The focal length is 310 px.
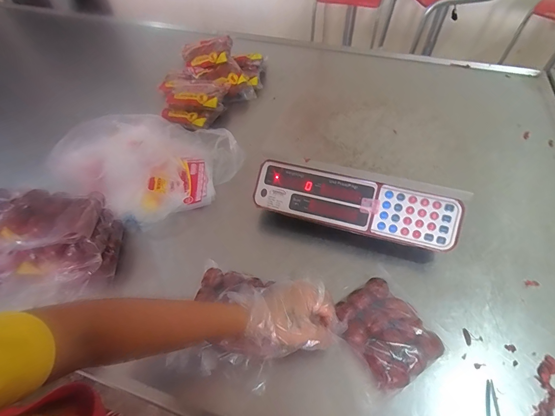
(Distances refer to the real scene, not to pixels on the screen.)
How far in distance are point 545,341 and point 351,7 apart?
74.51 inches

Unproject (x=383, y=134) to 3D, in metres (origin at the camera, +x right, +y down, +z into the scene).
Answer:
(0.198, -0.138, 0.577)

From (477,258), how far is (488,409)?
23.5cm

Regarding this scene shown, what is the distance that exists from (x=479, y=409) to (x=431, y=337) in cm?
9.7

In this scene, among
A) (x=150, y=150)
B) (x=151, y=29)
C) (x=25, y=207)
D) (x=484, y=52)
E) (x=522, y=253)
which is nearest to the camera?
(x=25, y=207)

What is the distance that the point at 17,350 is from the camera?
0.239m

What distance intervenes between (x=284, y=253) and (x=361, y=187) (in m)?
0.176

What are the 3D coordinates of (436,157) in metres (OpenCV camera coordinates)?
(0.280, -0.089, 0.540)

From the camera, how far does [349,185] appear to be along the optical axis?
532 millimetres

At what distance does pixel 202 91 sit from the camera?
776mm

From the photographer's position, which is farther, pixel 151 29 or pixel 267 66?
pixel 151 29

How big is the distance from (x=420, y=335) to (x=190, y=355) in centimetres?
32.2

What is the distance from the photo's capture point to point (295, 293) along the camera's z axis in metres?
0.384

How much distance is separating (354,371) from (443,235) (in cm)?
25.7

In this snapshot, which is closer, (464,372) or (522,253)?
(464,372)

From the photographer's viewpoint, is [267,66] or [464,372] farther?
[267,66]

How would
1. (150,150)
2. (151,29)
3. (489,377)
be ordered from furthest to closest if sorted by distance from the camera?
(151,29), (150,150), (489,377)

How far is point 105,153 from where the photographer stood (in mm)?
626

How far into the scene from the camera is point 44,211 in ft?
1.579

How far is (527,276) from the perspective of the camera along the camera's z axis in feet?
1.683

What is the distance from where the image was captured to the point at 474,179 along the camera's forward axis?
64.8cm

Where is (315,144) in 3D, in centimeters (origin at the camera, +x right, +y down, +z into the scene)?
(6.8, -11.4, 55.5)

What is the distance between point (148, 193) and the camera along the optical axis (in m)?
0.580
